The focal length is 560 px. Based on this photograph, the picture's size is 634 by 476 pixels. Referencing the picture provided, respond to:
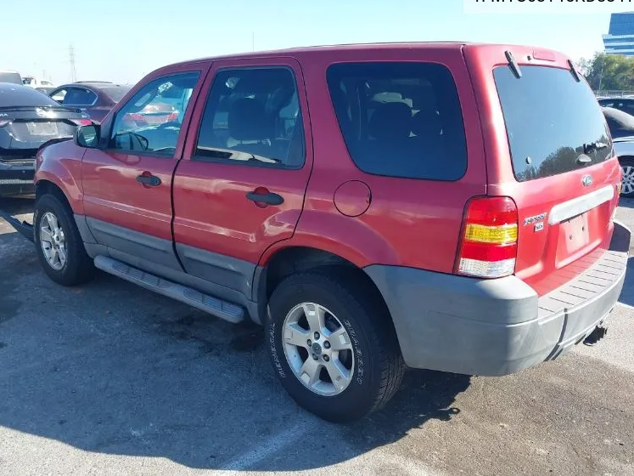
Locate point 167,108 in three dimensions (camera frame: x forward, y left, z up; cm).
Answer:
(392, 104, 90)

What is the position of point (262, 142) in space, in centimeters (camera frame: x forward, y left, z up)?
(328, 32, 56)

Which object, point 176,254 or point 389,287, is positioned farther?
point 176,254

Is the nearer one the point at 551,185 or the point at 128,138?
the point at 551,185

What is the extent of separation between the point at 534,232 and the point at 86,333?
3.14m

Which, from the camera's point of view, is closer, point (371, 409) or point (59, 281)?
point (371, 409)

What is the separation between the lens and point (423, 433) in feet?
9.92

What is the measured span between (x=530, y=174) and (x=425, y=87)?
0.62m

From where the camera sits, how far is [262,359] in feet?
12.4

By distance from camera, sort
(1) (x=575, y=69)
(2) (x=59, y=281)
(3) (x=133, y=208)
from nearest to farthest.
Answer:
(1) (x=575, y=69), (3) (x=133, y=208), (2) (x=59, y=281)

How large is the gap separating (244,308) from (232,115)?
1206 millimetres

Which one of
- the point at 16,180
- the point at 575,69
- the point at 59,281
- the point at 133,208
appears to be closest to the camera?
the point at 575,69

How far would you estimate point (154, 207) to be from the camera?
3.89 metres

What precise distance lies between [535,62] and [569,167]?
0.56 meters

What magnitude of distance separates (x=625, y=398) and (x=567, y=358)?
1.70 ft

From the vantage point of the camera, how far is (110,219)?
4.31 meters

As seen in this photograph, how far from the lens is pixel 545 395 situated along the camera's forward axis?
11.2ft

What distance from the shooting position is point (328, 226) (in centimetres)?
285

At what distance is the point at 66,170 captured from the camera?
468cm

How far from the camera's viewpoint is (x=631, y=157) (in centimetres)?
934

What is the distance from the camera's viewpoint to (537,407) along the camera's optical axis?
329cm

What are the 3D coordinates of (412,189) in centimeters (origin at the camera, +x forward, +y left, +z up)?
(261, -44, 22)

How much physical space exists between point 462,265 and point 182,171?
1.94m
